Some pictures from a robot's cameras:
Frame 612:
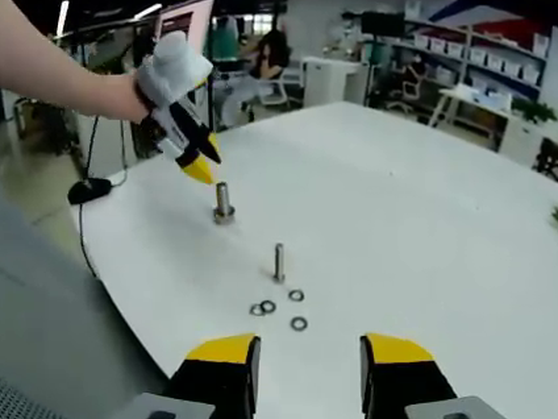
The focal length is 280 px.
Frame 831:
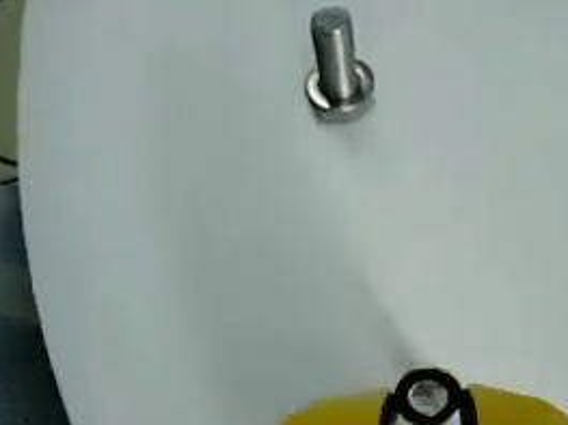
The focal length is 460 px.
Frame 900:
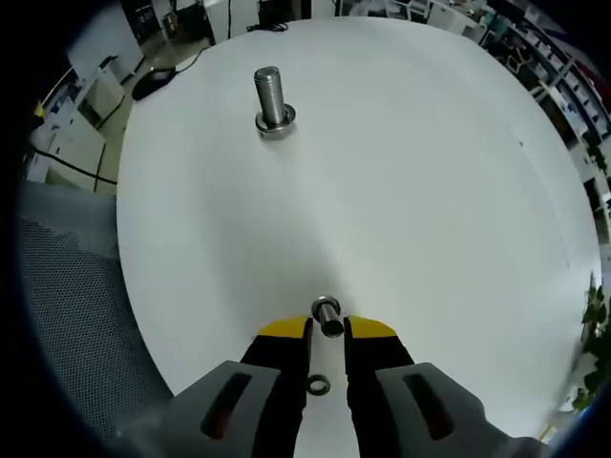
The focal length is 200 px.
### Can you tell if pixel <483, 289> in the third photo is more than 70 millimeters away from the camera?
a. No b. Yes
b. Yes

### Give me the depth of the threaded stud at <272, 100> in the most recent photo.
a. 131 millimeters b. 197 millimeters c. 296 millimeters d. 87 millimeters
a. 131 millimeters

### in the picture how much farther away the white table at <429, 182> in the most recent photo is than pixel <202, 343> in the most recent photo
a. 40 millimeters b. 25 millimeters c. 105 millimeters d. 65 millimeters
a. 40 millimeters

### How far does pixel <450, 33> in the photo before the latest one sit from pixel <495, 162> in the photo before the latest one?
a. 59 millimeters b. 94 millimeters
b. 94 millimeters

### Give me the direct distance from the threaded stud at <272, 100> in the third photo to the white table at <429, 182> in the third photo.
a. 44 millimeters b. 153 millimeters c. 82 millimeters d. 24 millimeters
b. 153 millimeters

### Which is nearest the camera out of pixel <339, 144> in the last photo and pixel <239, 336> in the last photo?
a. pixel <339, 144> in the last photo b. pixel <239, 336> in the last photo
b. pixel <239, 336> in the last photo

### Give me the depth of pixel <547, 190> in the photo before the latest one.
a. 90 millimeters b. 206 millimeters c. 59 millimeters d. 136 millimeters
b. 206 millimeters

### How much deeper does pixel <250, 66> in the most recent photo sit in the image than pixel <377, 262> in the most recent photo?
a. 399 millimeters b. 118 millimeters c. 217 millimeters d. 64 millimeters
d. 64 millimeters

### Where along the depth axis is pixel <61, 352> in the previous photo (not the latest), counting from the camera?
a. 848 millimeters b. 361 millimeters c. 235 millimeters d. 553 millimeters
c. 235 millimeters

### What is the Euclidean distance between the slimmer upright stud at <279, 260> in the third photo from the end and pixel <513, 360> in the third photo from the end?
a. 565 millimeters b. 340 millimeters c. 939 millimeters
b. 340 millimeters

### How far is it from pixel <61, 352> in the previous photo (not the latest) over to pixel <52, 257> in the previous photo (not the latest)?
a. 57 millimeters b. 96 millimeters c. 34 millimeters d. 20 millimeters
a. 57 millimeters

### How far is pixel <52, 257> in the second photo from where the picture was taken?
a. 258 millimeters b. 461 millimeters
a. 258 millimeters

